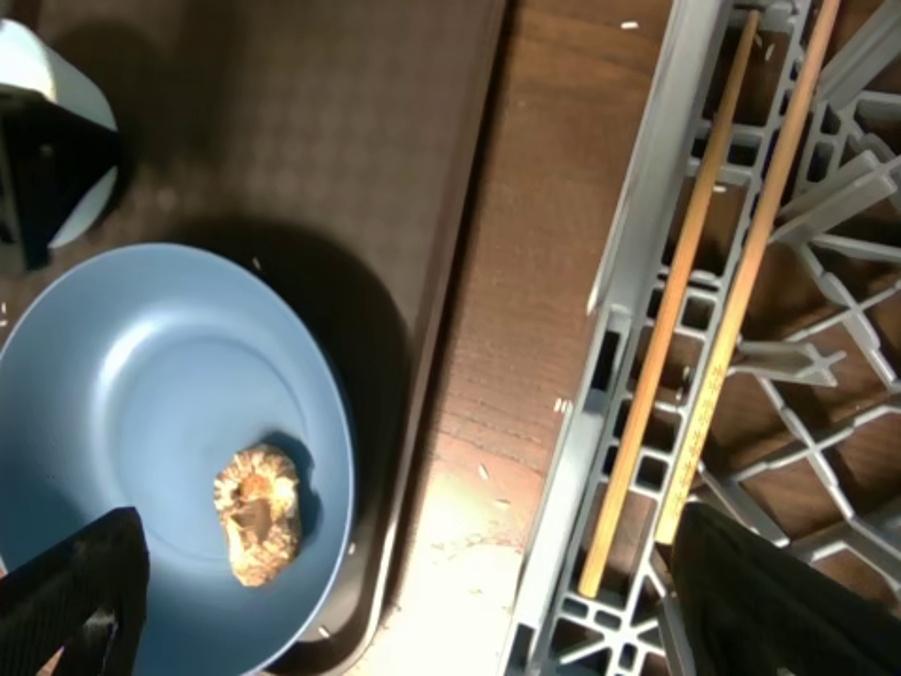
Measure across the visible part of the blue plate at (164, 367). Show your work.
Physical size ≈ 19.2 cm
Edges: (13, 331), (333, 580)
Size in the image = sqrt((333 - 13)^2 + (580 - 331)^2) = 405 px
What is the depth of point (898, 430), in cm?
23.2
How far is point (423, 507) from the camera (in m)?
0.289
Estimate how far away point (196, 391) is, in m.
0.318
